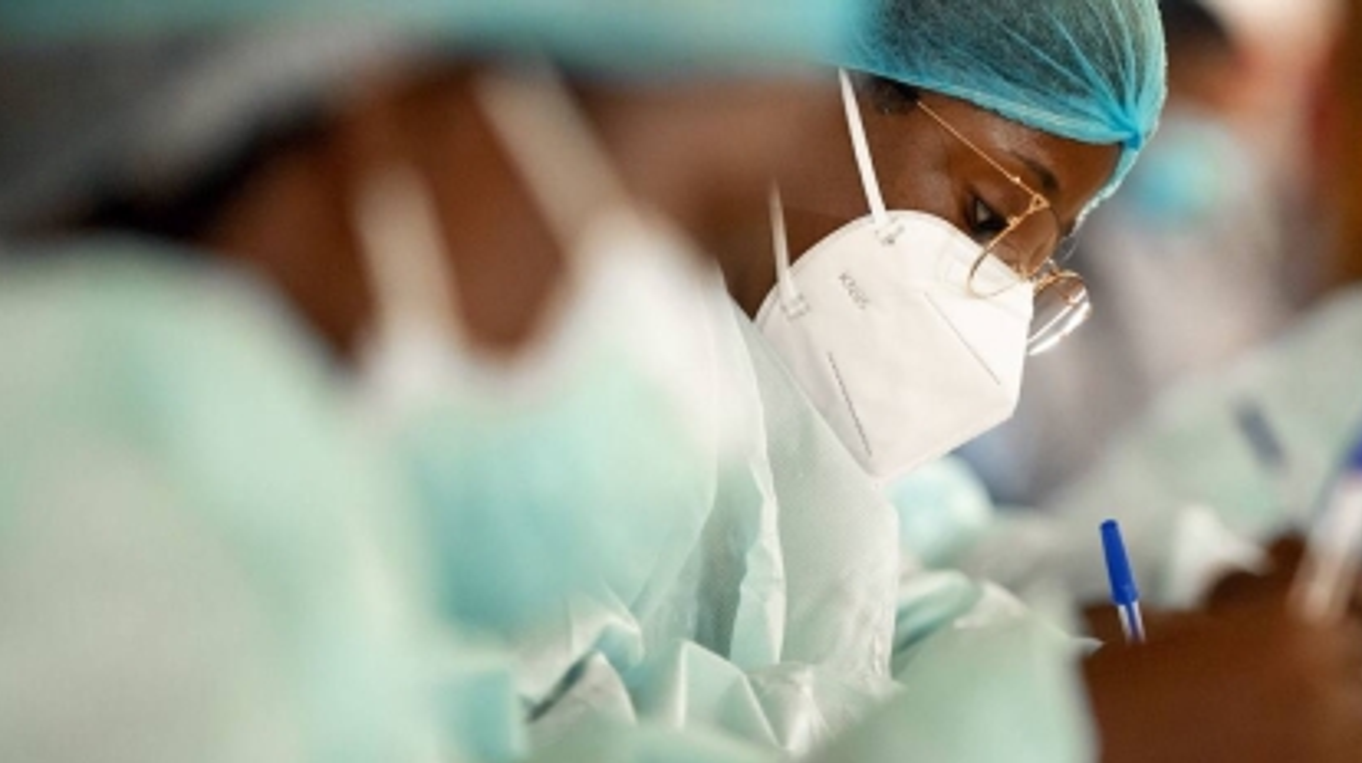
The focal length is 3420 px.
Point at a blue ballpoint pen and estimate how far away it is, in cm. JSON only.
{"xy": [1123, 583], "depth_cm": 139.0}
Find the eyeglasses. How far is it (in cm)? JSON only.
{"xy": [1044, 281], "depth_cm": 141.1}
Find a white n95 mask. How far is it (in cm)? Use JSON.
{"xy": [899, 330], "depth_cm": 138.0}
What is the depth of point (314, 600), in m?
0.886
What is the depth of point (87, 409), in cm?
86.9
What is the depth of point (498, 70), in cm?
91.7
